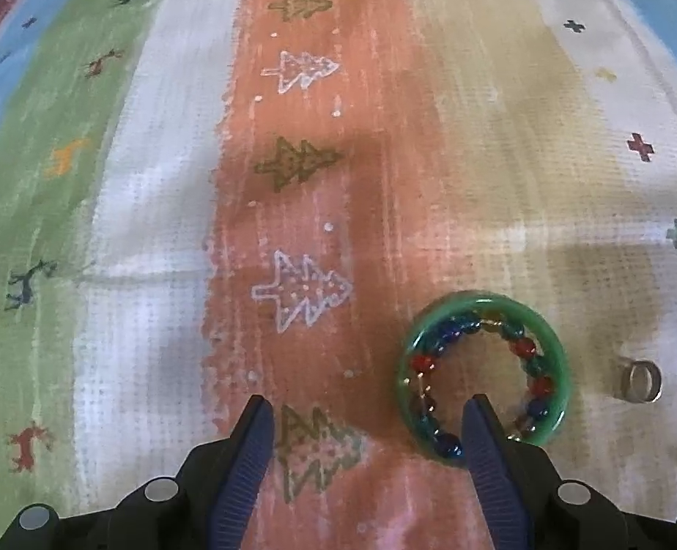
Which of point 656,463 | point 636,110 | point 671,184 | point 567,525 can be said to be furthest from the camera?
point 636,110

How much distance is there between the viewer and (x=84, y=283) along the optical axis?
7.50 inches

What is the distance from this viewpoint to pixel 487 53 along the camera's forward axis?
23.9 centimetres

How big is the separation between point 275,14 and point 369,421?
25.3cm

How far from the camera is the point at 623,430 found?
0.156m

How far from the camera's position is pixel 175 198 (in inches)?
8.18

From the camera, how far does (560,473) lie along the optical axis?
15.3cm

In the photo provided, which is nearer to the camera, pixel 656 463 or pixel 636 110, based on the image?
pixel 656 463

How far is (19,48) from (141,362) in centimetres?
33.4

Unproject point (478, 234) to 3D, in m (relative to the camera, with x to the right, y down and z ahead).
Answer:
(0.062, -0.018, 0.193)

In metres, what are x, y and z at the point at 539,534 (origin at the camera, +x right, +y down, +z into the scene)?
(0.035, 0.046, 0.064)

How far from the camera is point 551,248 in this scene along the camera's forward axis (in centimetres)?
18.8

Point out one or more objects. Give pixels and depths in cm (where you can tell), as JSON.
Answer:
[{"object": "striped bedspread", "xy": [154, 223], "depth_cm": 20.2}, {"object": "multicoloured bead bracelet", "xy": [495, 326]}, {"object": "green bangle", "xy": [481, 375]}]

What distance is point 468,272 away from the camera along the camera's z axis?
187mm

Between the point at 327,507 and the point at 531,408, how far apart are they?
0.089m

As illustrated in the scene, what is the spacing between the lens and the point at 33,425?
0.545ft

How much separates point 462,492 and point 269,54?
0.820ft
